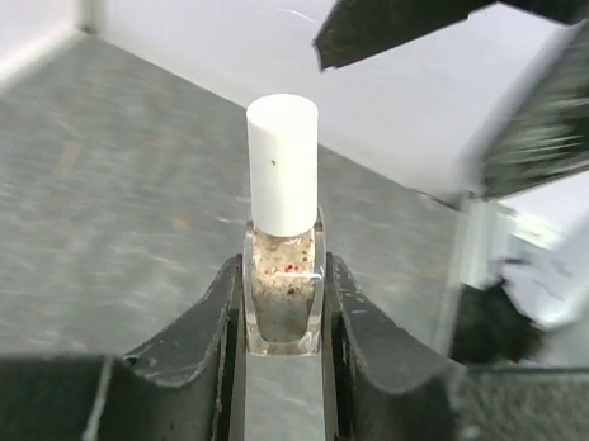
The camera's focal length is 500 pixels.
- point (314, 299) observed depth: 124 mm
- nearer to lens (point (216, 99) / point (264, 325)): Point (264, 325)
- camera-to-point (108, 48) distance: 828 mm
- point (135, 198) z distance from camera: 655 mm
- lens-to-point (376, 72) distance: 765 mm
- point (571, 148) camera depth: 105 mm
